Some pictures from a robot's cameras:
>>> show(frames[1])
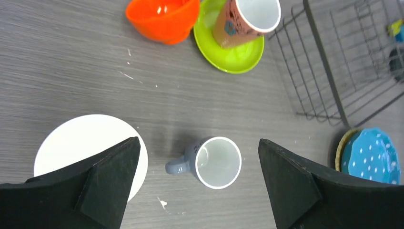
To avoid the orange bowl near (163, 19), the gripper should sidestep right.
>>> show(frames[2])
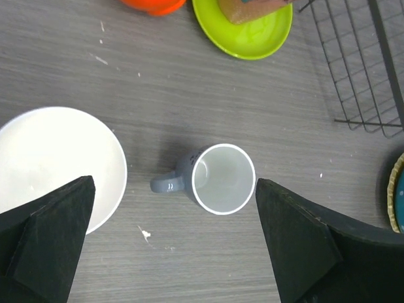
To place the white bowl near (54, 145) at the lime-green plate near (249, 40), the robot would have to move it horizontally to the right in the image.
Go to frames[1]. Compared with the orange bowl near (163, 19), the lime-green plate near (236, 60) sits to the right in the photo.
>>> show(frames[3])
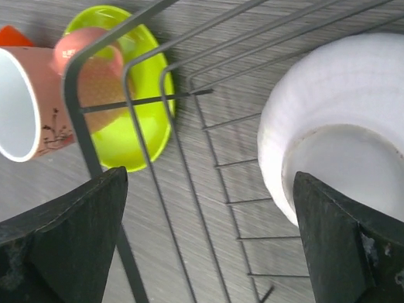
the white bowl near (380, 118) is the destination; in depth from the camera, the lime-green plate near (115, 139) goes closer
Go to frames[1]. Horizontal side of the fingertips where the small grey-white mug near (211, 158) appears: right
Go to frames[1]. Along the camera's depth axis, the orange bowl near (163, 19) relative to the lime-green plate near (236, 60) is closer.
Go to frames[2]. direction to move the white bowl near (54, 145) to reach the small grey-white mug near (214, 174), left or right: right
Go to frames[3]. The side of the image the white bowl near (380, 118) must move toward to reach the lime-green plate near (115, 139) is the left.
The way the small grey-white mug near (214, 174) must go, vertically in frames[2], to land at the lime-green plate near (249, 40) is up.
